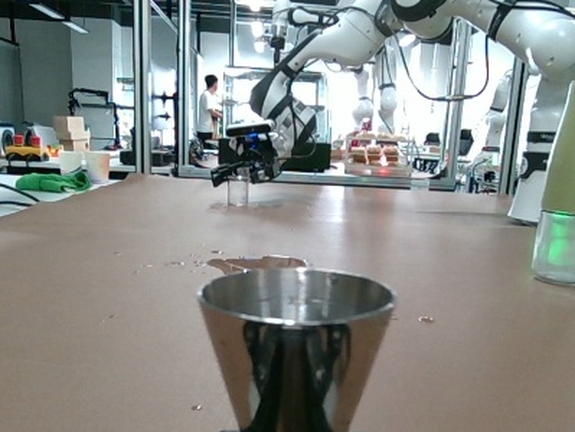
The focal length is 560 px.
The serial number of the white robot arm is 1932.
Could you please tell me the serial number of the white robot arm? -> The serial number of the white robot arm is 1932.
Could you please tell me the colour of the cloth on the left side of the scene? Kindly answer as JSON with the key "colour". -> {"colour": "green"}
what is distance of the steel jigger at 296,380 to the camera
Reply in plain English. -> Approximately 4.4 inches.
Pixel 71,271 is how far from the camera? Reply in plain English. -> It's about 23.8 inches away.
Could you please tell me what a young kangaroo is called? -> A young kangaroo is called a joey.
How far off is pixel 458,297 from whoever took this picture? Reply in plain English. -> It's 22.2 inches away.
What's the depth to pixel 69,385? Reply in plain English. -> 13.2 inches.
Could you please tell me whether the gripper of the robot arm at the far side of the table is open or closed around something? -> It appears to be closed around a clear glass.
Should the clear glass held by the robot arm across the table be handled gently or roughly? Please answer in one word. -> Gently
